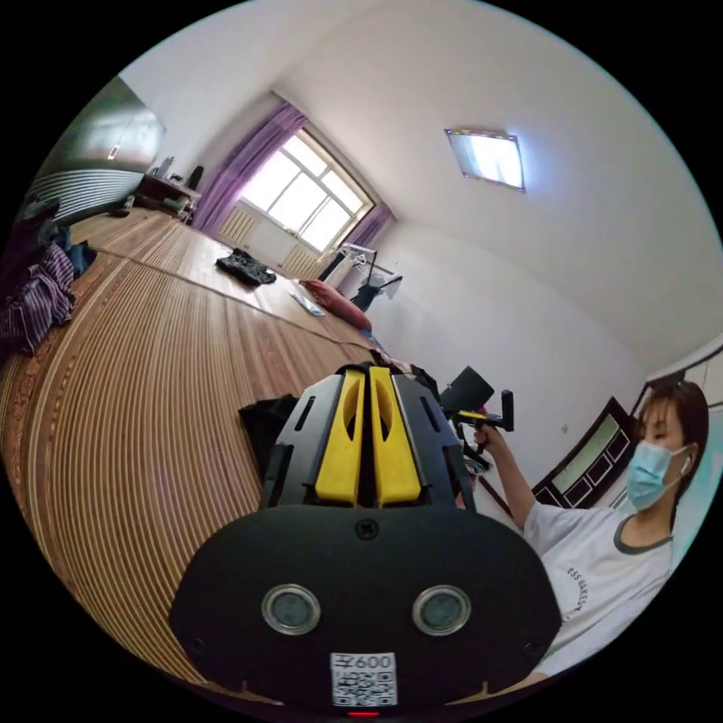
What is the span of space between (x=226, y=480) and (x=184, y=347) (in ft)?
1.245

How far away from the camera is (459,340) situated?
378.3cm

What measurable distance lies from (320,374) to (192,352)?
0.530 meters

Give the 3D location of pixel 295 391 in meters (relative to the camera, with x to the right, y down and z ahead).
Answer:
(-0.239, 0.073, 0.690)

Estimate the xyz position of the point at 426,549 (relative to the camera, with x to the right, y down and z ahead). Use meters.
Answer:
(0.016, 0.047, 0.042)

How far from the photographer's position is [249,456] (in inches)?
15.18

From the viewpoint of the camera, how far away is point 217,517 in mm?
238

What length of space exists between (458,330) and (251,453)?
13.398 feet

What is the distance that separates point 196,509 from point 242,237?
16.890 feet

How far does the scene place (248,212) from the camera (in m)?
3.332

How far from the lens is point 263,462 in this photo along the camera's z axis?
390 mm

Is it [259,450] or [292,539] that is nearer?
[292,539]

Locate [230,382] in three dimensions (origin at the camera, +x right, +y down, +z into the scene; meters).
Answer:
(-0.362, 0.036, 0.500)

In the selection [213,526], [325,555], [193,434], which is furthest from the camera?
[193,434]

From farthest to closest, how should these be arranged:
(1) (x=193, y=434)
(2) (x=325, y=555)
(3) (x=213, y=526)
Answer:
(1) (x=193, y=434)
(3) (x=213, y=526)
(2) (x=325, y=555)

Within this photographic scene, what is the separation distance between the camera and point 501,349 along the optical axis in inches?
131.87

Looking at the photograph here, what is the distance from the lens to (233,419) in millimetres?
425

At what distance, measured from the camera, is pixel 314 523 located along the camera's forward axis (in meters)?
0.048

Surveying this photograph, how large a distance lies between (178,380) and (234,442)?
197mm

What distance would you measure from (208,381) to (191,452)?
0.684ft

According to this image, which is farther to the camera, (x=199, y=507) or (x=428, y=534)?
(x=199, y=507)

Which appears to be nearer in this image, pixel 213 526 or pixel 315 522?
pixel 315 522

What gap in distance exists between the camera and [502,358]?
10.907 feet
